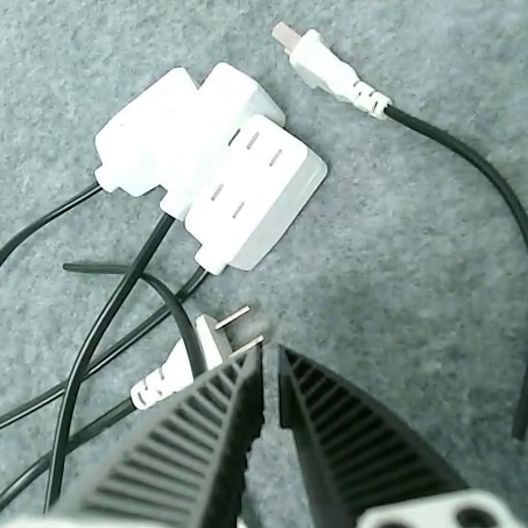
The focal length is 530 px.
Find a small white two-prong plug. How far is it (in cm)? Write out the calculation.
Pixel: (321, 69)
Edge pixels: (315, 88), (340, 60)
Size in pixels = sqrt((340 - 315)^2 + (88 - 60)^2) = 38 px
Physical size ≈ 1.2 cm
Distance = focal length * physical size / size in pixels = 530 * 1.2 / 38 = 16.7 cm
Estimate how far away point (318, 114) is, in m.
0.171
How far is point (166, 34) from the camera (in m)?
0.204
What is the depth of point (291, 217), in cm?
16.1
